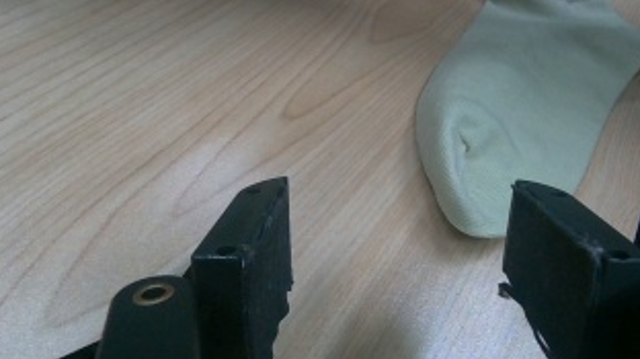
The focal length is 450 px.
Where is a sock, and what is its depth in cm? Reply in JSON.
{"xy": [542, 64], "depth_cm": 19.8}
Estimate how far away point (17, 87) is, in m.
0.134
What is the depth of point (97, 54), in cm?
14.8
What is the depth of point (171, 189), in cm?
12.8
